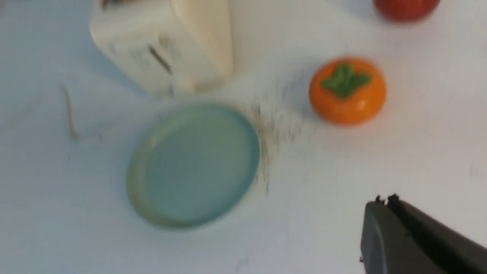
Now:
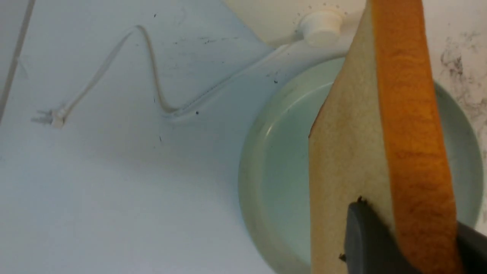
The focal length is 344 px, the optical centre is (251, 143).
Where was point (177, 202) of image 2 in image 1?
[83, 220]
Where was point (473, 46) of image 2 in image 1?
[273, 116]
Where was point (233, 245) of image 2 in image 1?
[123, 242]
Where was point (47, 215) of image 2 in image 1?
out of view
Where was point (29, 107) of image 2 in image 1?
out of view
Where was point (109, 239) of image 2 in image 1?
[17, 260]
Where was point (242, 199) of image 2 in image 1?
[133, 209]
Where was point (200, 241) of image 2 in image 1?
[99, 245]
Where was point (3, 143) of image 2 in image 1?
out of view
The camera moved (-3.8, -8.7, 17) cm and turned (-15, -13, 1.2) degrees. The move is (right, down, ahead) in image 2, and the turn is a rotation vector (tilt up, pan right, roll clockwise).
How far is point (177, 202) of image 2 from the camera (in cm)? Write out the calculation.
Match in image 1: (83, 220)
Lens distortion: small
Corrected for the turn = (83, 220) rotated by (15, 13, -1.2) degrees = (175, 128)
Shift in y = 128 - 202 = -74 px
Pixels from centre = 128 - 143 = -15 px
Depth = (focal length * move down - pixels from centre * move ahead) / shift = (344 * (-8.7) - (-15) * 17) / (-74) = (-2992.8 - (-255)) / (-74) = -2737.8 / (-74) = 37.0 cm
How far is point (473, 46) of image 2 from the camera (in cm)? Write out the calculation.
Match in image 1: (273, 116)
Lens distortion: small
Corrected for the turn = (273, 116) rotated by (15, 13, -1.2) degrees = (357, 16)
Shift in x = 357 - 473 = -116 px
Pixels from centre = 357 - 251 = 106 px
Depth = (focal length * move right - pixels from centre * move ahead) / shift = (344 * (-3.8) - 106 * 17) / (-116) = (-1307.2 - 1802) / (-116) = -3109.2 / (-116) = 26.8 cm
